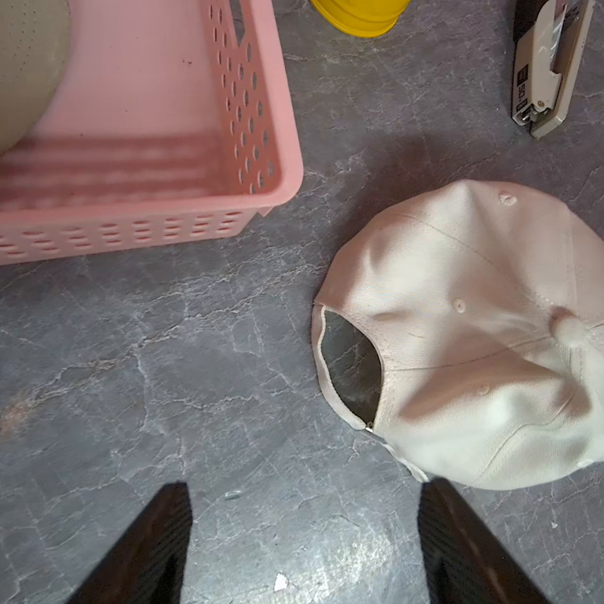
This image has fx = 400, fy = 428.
Question: From the camera's perspective, should a hand pushing the stapler sideways toward the gripper start on its right or left side?
Answer: Right

Question: Dragging the stapler to the right in the image: toward the centre or away from the centre?
Answer: Away from the centre

